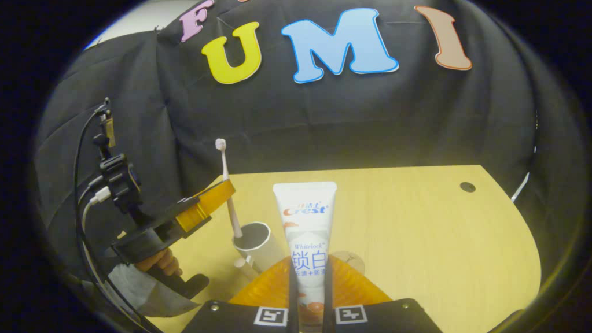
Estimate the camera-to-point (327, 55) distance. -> 523mm
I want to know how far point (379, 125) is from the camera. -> 567mm
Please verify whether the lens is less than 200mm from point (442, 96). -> No
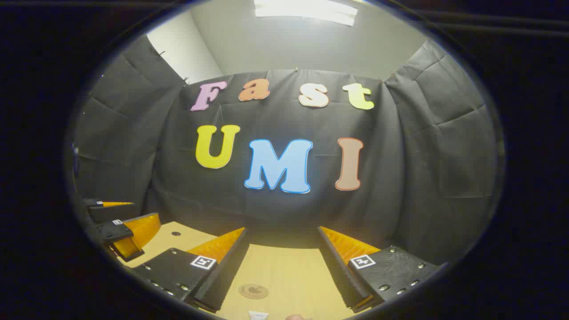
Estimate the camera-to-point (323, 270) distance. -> 426mm
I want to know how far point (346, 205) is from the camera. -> 674mm
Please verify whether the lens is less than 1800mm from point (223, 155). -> Yes
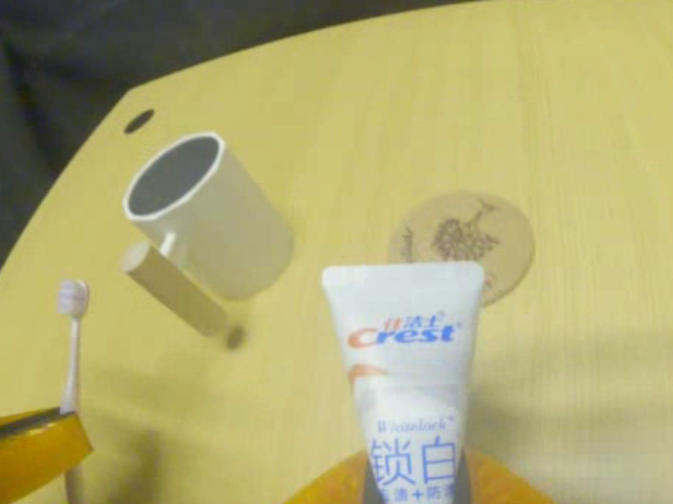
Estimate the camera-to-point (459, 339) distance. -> 118mm
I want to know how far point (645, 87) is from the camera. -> 318mm
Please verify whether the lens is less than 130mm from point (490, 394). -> No
